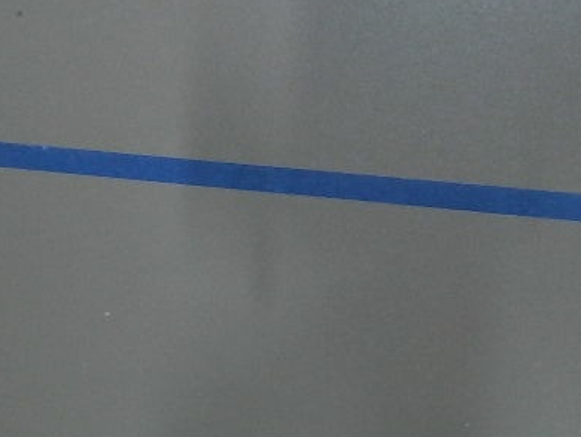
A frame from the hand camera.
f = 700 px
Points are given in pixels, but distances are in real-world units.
The direct distance between point (402, 210) and point (137, 285) works out to 0.11 metres.
The camera's distance to point (149, 378) comes out to 0.28 metres.
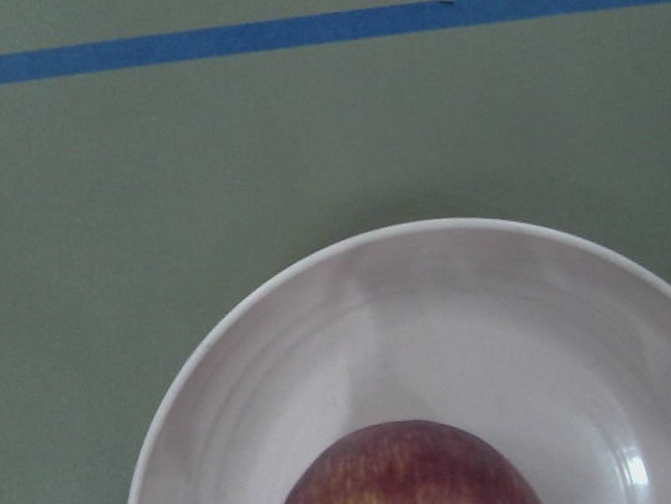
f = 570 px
The direct distance between point (152, 219) and point (488, 285) works out to 0.12 metres.
The camera's distance to point (291, 136) comes out to 0.20 metres.
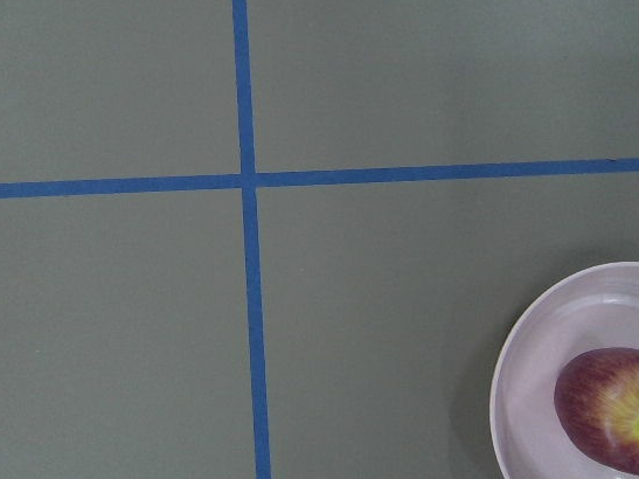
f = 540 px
The direct distance between point (549, 35) and point (236, 178) works out to 0.26 metres.
The camera's distance to point (549, 35) comes out to 0.41 metres.
